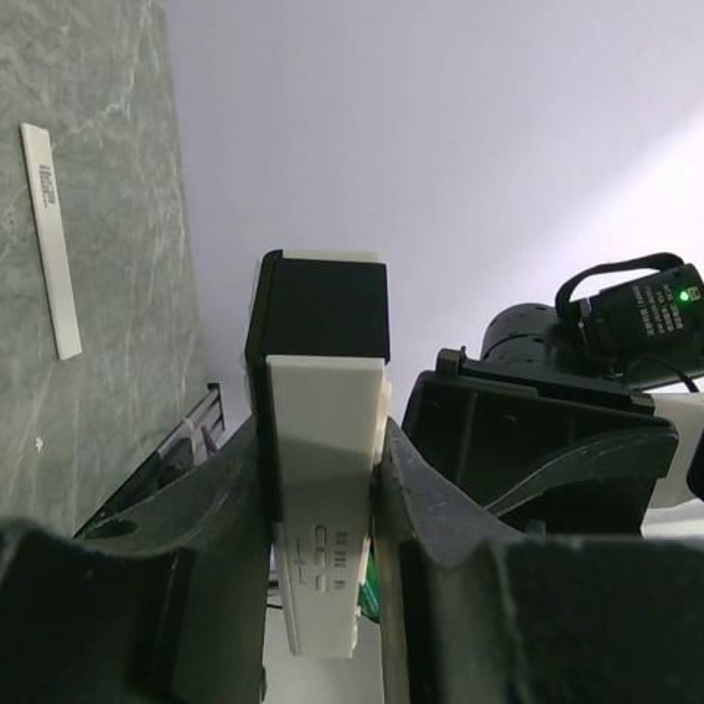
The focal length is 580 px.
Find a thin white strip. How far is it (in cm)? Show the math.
Pixel: (40, 167)
Edge pixels: (33, 126), (69, 357)
Span in the image = sqrt((69 - 33)**2 + (357 - 126)**2) = 234 px
Actual span ~ 15.2 cm
Depth = focal length * actual span / span in the image = 580 * 15.2 / 234 = 37.7 cm
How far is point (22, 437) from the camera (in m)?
0.336
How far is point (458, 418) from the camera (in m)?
0.231
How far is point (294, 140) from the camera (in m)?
0.757
